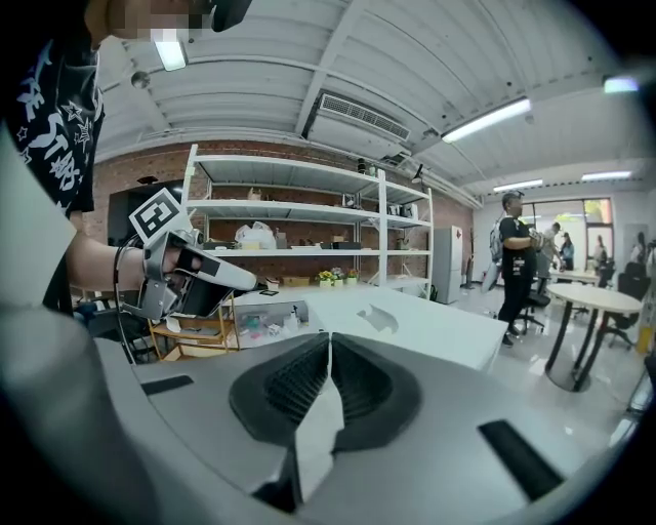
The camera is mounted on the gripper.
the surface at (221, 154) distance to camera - 1.52 m
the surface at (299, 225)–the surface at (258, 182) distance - 0.75 m
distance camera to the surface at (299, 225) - 1.98 m
